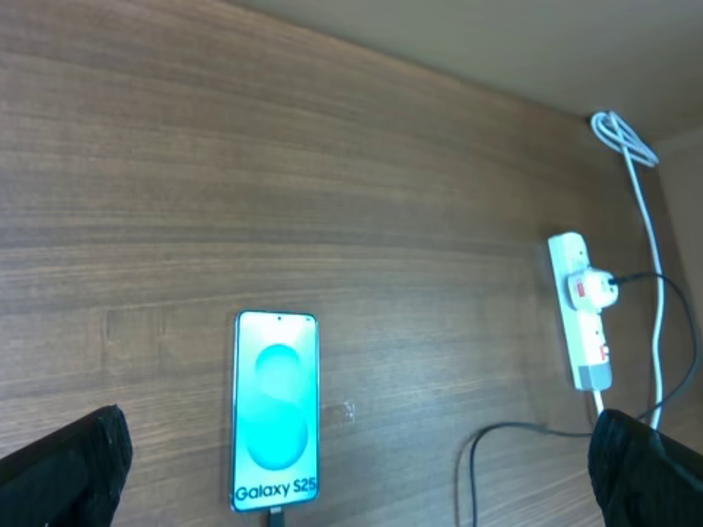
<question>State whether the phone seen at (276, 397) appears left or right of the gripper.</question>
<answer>Left</answer>
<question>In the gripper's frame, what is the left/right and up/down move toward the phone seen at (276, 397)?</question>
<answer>7.0 cm left, then 18.2 cm down</answer>
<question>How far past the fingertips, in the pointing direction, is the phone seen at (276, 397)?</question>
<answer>21.4 cm</answer>
